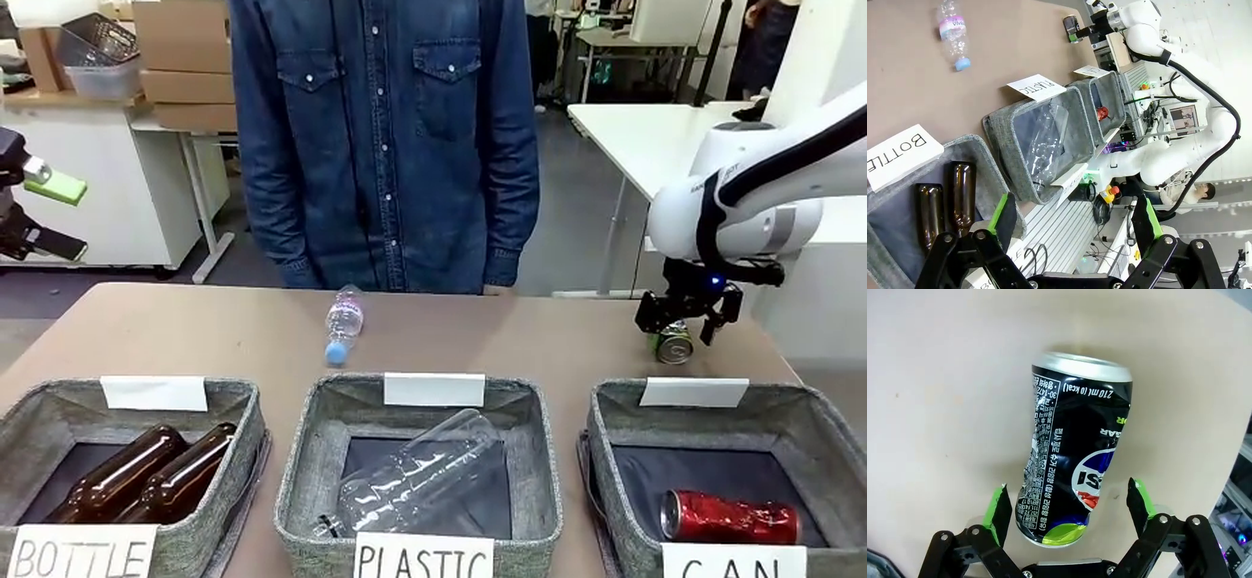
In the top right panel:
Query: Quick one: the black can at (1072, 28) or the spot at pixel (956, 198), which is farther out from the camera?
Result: The black can at (1072, 28)
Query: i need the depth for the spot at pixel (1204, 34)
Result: 2365 mm
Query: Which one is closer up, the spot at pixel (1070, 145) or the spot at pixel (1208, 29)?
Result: The spot at pixel (1070, 145)
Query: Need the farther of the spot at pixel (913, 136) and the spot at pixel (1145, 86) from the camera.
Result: The spot at pixel (1145, 86)
